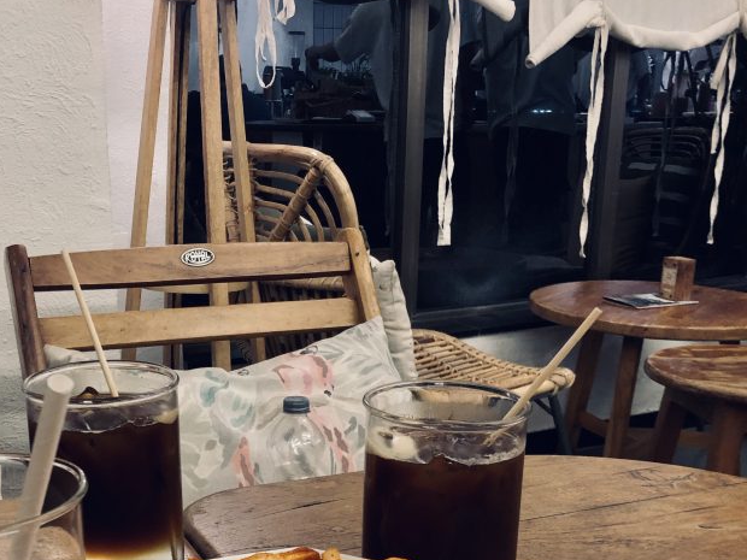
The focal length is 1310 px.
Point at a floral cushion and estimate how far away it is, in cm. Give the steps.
Location: (256, 407)
Endpoints: (48, 363), (396, 372)
Apparent size = √((396 − 48)² + (372 − 363)²) = 348 px
Physical size ≈ 34.8 cm
Depth = focal length × physical size ÷ apparent size = 1310 × 34.8 ÷ 348 = 131.0 cm
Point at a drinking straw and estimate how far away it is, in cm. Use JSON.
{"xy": [39, 472], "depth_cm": 56.6}
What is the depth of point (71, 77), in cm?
169.1
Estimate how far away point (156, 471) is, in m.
0.781
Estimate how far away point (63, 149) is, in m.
1.718
